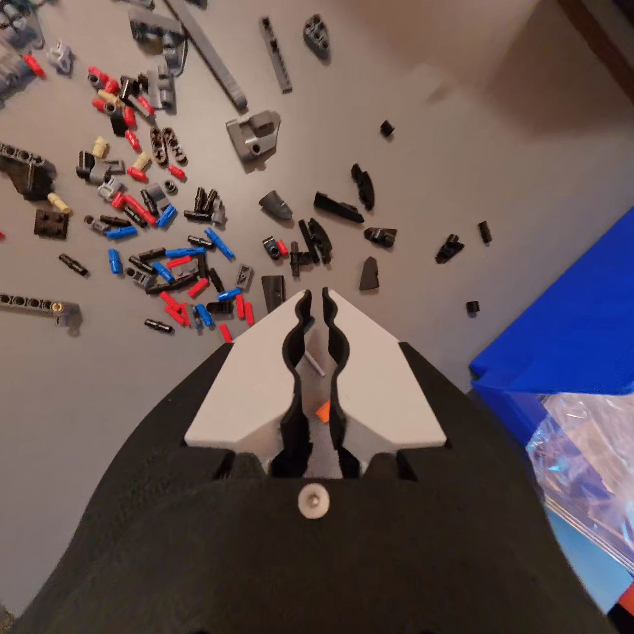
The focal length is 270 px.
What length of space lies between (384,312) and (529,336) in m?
0.093

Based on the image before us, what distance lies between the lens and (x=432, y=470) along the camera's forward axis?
0.058m

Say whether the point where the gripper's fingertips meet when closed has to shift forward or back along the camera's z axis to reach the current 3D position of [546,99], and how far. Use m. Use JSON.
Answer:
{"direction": "forward", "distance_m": 0.061}

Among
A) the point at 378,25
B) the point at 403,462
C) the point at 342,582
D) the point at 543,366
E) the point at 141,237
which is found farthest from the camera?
the point at 378,25

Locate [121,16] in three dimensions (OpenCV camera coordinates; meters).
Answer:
(-0.130, -0.199, 0.176)

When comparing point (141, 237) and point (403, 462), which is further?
point (141, 237)

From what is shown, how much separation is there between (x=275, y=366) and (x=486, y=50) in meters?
0.294

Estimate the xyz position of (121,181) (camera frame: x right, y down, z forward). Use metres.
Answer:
(-0.128, -0.089, 0.175)

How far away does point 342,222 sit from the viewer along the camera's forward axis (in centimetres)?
19.3

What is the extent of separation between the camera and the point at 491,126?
20.7 centimetres

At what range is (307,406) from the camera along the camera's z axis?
0.616 feet

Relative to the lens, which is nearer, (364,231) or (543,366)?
(543,366)

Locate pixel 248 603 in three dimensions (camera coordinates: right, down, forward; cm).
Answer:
(-1.0, 4.1, 3.8)

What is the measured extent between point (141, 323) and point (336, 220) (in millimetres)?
151

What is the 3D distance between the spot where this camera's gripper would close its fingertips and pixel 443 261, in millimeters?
109

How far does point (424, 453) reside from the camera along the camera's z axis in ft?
0.202

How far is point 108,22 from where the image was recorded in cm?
17.5

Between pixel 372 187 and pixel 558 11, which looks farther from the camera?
pixel 558 11

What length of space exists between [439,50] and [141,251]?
0.265m

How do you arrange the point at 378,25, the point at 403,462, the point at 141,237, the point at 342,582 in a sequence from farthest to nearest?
the point at 378,25, the point at 141,237, the point at 403,462, the point at 342,582

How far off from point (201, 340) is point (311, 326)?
7.5 centimetres

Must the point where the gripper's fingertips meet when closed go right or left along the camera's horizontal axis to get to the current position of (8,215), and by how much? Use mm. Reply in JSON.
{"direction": "left", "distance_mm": 194}

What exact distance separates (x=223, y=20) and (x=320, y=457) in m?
0.312

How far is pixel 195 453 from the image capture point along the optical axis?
61mm

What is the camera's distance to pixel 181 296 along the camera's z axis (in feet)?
0.588

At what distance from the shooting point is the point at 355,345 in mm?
93

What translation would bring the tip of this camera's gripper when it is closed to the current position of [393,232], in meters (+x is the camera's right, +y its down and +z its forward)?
(0.055, -0.047, 0.040)
